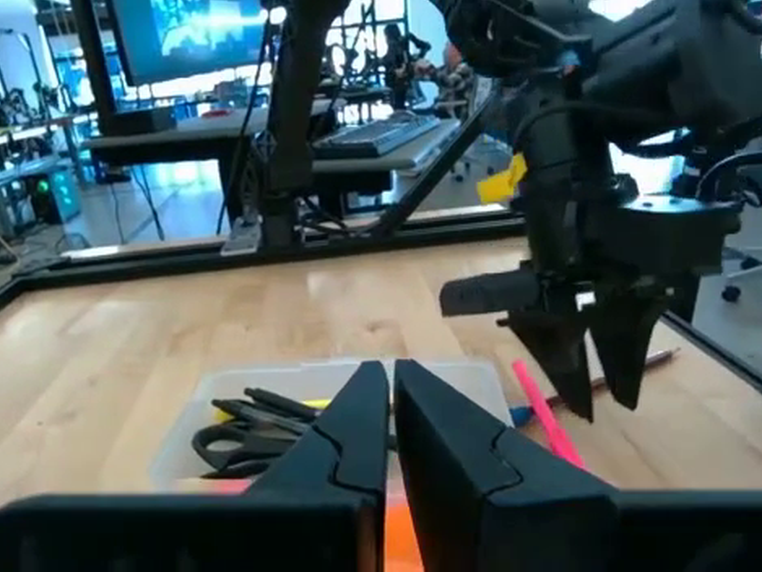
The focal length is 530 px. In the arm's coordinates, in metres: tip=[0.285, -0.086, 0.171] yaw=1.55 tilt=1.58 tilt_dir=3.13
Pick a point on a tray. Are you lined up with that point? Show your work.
Tray: pixel (299, 413)
Going straight down, the gripper lands: below the image
Gap right in the image ≈ -0.050 m
Gap up in the image ≈ 0.231 m
Image right, in the arm's axes = (cos(yaw), sin(yaw)) = (cos(1.55), sin(1.55)) = (0.021, 1.000)
Image up, in the arm's axes = (-sin(yaw), cos(yaw)) = (-1.000, 0.021)
Move = gap right · image right + gap up · image up = -0.050 · (0.021, 1.000) + 0.231 · (-1.000, 0.021) = (-0.232, -0.045) m
New position = tip + move = (0.285, -0.086) + (-0.232, -0.045) = (0.053, -0.131) m
Length of the move = √((-0.232)² + (-0.045)²) = 0.236 m
Lined up (within 0.02 m)? 0.236 ≥ 0.02, so no
